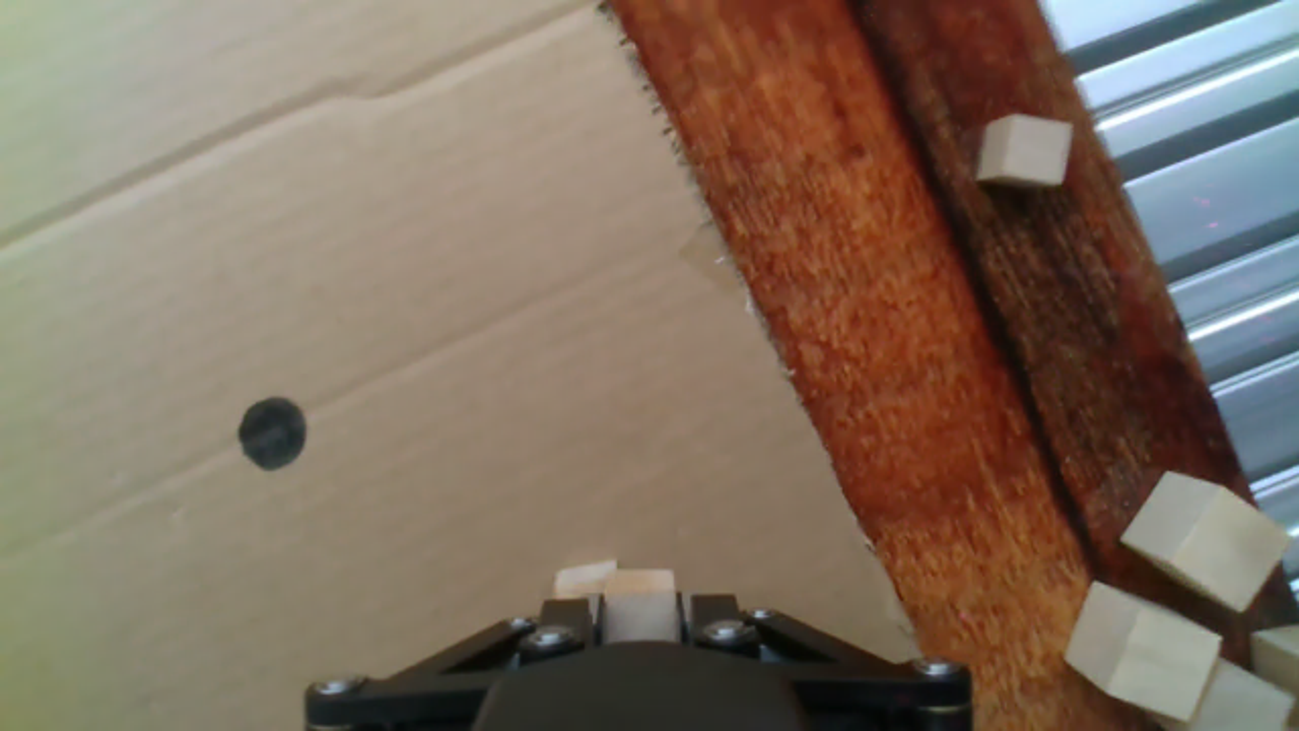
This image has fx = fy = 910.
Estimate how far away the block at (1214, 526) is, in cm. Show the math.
Physical size ≈ 3.2 cm
Opposite edges: (1180, 579), (1235, 496)
Size in the image = sqrt((1235 - 1180)^2 + (579 - 496)^2) = 100 px
Distance = focal length * physical size / size in the image = 910 * 3.2 / 100 = 29.1 cm
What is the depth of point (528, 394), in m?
0.298
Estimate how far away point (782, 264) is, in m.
0.311
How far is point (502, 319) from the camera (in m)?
0.297
